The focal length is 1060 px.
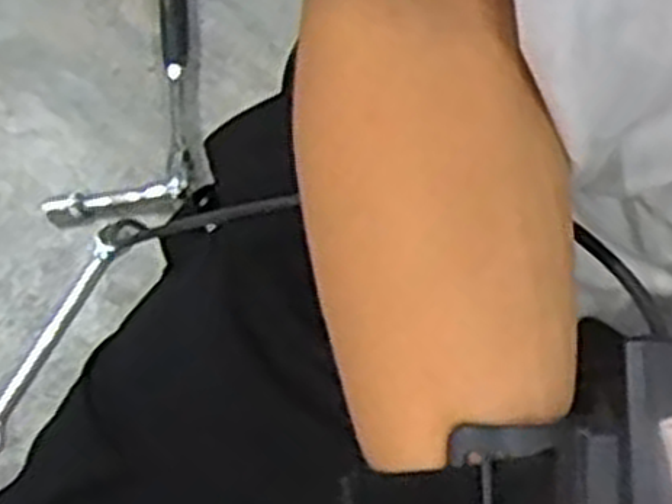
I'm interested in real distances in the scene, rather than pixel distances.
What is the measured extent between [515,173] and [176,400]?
8.79 inches

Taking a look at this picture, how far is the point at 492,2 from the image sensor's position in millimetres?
276

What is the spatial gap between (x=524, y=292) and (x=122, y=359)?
0.250 m

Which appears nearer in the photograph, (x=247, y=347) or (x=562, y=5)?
(x=562, y=5)

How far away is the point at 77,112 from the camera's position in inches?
32.24

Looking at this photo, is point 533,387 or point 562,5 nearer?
point 562,5

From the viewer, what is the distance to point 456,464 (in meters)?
0.272

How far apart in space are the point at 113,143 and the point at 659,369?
585mm

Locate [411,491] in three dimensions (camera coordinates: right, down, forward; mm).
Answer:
(20, 62, 273)

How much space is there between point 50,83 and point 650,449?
646 mm

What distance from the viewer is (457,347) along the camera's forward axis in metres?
0.272

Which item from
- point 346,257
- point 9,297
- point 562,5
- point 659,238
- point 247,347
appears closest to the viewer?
point 562,5

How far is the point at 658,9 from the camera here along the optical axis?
0.261 meters

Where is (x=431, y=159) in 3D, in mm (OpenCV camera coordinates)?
(25, -24, 271)

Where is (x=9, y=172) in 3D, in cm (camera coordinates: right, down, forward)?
(-24.5, -6.1, 81.7)

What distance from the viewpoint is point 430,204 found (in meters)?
0.271

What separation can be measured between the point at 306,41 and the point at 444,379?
0.099 m

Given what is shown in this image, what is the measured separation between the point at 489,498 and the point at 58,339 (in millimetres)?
549

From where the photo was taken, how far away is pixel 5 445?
2.444 feet

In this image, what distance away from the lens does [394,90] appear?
0.882ft

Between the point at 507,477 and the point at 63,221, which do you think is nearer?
the point at 507,477

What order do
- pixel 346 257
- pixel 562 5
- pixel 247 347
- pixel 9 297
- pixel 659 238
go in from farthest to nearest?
pixel 9 297 > pixel 247 347 > pixel 659 238 > pixel 346 257 > pixel 562 5

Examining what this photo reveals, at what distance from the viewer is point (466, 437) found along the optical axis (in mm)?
273
